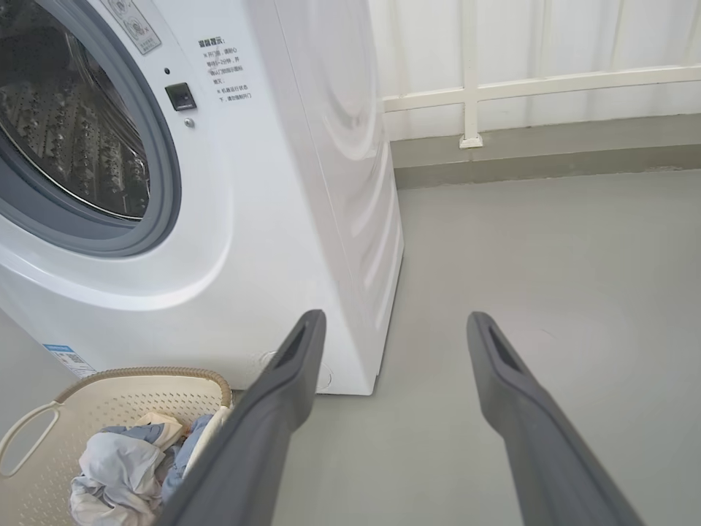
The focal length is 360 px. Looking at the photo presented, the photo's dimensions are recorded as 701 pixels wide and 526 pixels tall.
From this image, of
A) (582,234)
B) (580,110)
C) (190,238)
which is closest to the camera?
(190,238)

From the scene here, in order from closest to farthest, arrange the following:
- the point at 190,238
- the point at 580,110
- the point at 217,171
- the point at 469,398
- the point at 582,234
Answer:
the point at 217,171
the point at 190,238
the point at 469,398
the point at 582,234
the point at 580,110

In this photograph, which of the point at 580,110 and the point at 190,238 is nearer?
the point at 190,238

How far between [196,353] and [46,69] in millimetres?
449

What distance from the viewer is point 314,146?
0.343 m

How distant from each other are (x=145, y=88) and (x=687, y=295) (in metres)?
0.785

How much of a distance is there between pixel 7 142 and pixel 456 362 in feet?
2.219

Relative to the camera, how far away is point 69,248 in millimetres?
470

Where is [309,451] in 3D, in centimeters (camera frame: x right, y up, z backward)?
(-5.6, -25.9, -49.6)

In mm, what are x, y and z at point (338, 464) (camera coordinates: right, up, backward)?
(-15, -266, -470)

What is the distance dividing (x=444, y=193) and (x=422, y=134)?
23.1 centimetres

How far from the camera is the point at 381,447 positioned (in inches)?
18.59

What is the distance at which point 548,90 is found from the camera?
88.1cm

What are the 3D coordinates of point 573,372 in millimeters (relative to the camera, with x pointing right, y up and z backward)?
(320, -158, -478)

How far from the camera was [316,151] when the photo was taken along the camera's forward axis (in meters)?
0.349

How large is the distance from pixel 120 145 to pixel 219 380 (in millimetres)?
408

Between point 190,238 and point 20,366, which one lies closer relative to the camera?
point 190,238

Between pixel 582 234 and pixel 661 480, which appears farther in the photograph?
pixel 582 234

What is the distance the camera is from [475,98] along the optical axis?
926mm

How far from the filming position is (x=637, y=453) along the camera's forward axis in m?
0.379

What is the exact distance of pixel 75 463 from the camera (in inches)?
20.02

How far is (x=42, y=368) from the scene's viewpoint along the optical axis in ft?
2.569

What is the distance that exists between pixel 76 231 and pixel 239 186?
0.910ft
